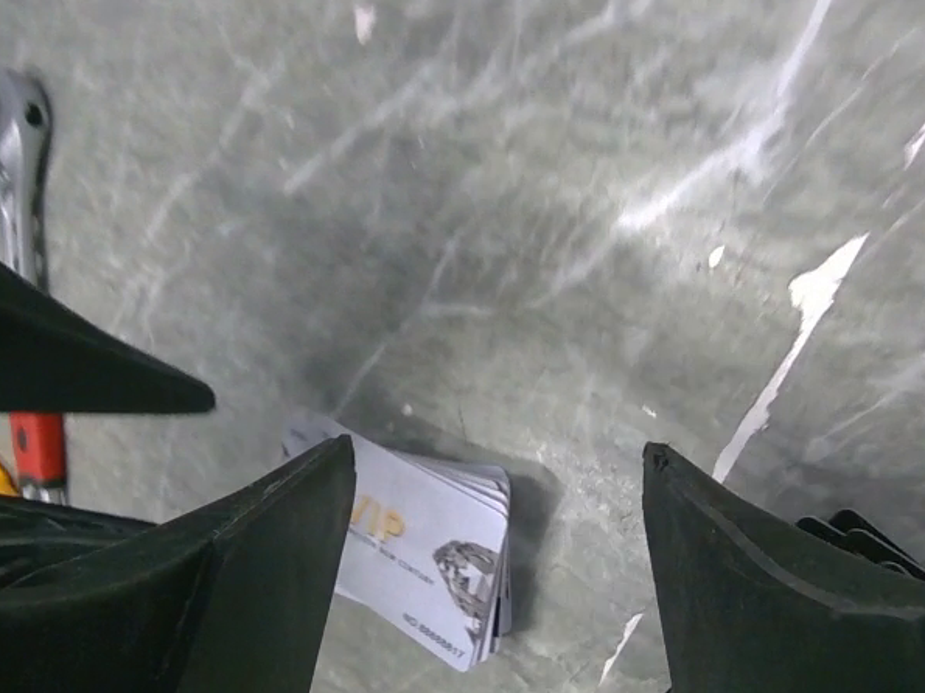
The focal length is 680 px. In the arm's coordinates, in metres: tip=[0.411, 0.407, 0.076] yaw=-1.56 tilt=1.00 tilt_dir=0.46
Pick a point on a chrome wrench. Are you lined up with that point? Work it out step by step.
Chrome wrench: at (16, 112)
Spot straight below the gripper: (605, 433)
Gap right in the image ≈ -0.327 m
Gap up in the image ≈ 0.153 m
Image right, in the arm's axes = (cos(yaw), sin(yaw)) = (cos(-1.56), sin(-1.56)) = (0.011, -1.000)
Image up, in the arm's axes = (-sin(yaw), cos(yaw)) = (1.000, 0.011)
Move = gap right · image right + gap up · image up = -0.327 · (0.011, -1.000) + 0.153 · (1.000, 0.011) = (0.149, 0.329) m
Goal = tip + move = (0.411, 0.407) + (0.149, 0.329) = (0.560, 0.736) m
Distance to move = √(0.149² + 0.329²) = 0.361 m
Lined up (within 0.02 m)? 0.361 ≥ 0.02, so no
